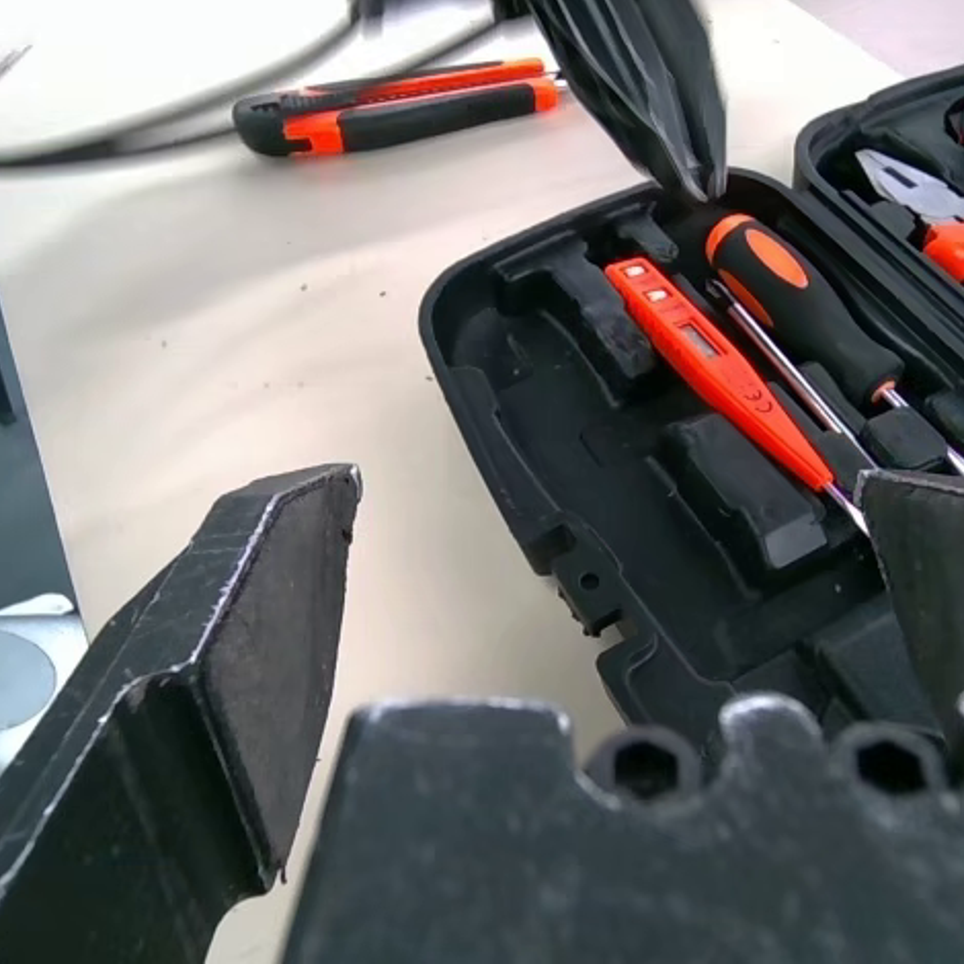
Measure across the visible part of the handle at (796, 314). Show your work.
Real span ≈ 2.2 cm
Edge pixels: (778, 333), (827, 284)
Apparent span = √((827 − 778)² + (333 − 284)²) = 69 px
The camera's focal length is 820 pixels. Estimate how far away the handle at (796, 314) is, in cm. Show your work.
Distance = focal length × real span ÷ apparent span = 820 × 2.2 ÷ 69 = 26.1 cm
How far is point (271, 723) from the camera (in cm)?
7.0
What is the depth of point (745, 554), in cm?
21.8
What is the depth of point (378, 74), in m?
0.383
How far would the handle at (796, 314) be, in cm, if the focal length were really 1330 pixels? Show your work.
Distance = focal length × real span ÷ apparent span = 1330 × 2.2 ÷ 69 = 42.4 cm
